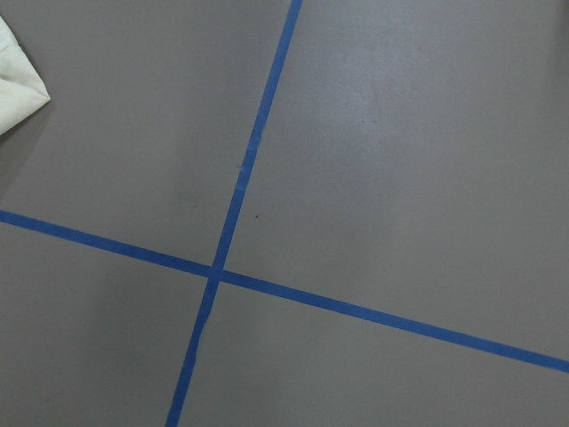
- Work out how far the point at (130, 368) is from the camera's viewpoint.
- It's roughly 34.2 centimeters from the lens.
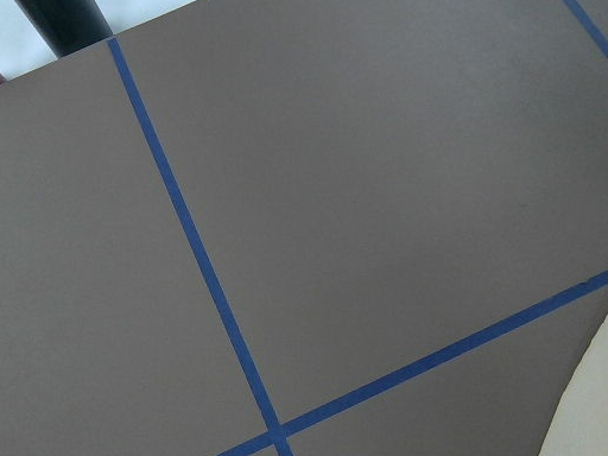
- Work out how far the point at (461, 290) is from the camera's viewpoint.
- It's roughly 44.2 centimeters from the lens.
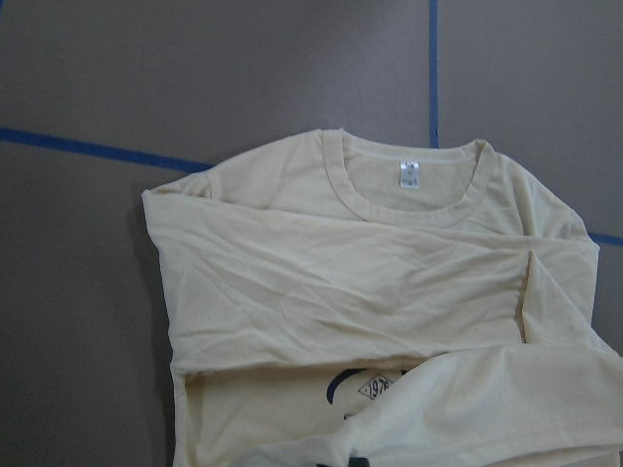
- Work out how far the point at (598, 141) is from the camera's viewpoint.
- It's roughly 54.3 centimeters from the lens.
